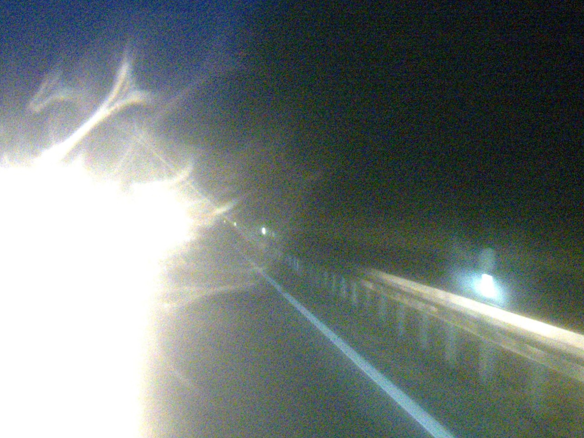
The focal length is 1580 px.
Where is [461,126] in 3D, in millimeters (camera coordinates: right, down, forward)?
(4253, -2309, 40029)

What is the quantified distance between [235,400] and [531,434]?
105 inches

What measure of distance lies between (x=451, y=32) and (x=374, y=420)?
1118 inches

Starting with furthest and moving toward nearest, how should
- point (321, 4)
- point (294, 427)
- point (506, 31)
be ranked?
point (321, 4)
point (506, 31)
point (294, 427)

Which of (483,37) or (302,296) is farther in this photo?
(483,37)

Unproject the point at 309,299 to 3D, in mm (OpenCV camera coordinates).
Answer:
(301, 1413, 27873)

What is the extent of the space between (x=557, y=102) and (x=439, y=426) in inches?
888

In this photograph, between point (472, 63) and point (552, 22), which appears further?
point (472, 63)

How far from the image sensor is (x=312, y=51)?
1911 inches

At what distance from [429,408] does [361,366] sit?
345 cm

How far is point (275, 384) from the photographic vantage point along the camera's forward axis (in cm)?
1423

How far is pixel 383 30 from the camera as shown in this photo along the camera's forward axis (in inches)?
1819

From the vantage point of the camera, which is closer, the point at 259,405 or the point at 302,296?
the point at 259,405

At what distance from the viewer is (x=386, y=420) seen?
459 inches

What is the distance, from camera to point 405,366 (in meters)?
15.8

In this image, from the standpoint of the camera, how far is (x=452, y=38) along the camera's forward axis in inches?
1567

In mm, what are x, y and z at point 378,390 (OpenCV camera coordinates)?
(742, 1459, 13595)

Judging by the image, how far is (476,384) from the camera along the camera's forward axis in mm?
14518

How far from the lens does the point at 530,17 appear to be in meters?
32.3

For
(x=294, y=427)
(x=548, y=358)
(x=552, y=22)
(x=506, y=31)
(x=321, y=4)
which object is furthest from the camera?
(x=321, y=4)

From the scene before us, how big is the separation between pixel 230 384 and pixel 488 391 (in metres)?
2.37

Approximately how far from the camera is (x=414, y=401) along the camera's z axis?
12796 mm

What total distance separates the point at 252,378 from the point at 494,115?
85.0ft
